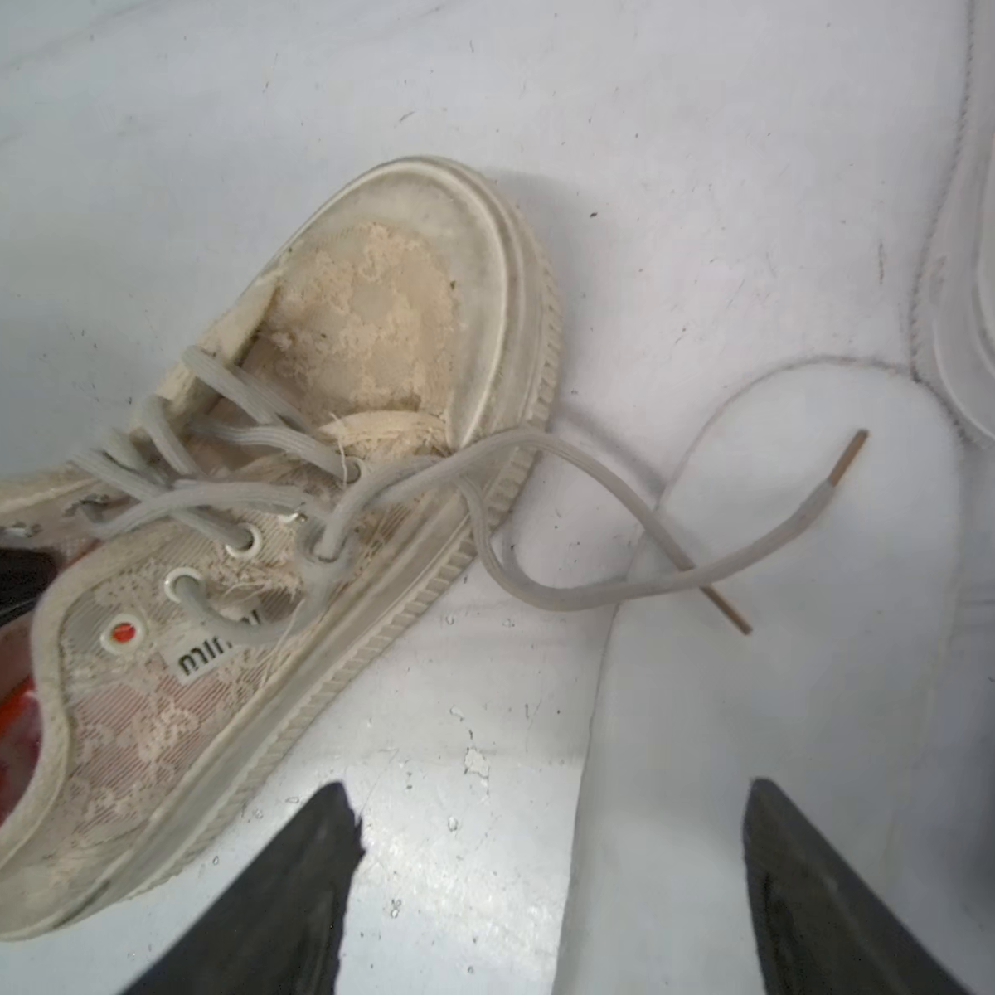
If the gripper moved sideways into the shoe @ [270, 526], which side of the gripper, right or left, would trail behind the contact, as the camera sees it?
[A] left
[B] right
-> B
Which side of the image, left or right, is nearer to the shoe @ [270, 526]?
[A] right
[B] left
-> B
